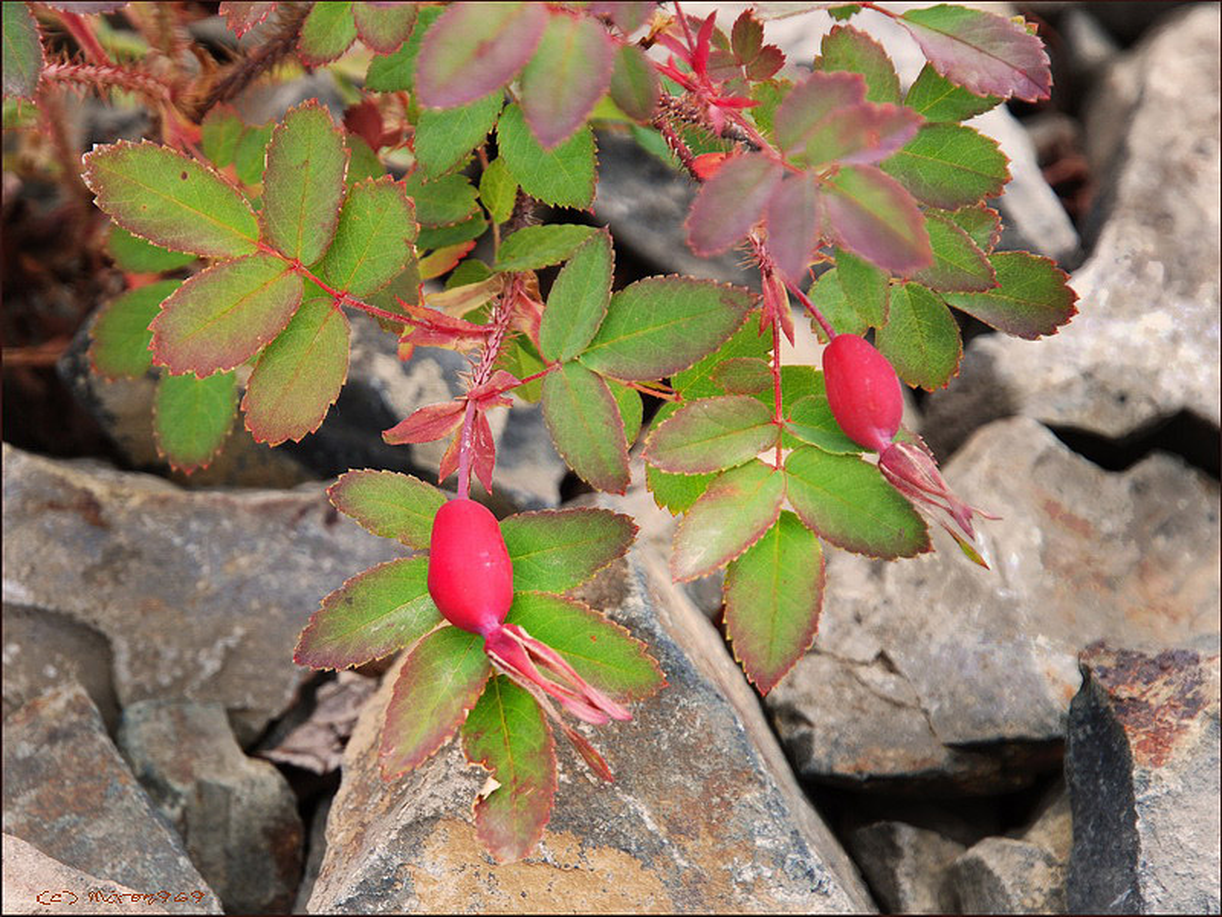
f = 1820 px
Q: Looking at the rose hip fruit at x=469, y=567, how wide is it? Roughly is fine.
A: 1 centimetre
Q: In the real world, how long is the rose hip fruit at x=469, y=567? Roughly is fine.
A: 2 centimetres
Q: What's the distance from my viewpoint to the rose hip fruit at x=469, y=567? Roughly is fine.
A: 23 centimetres
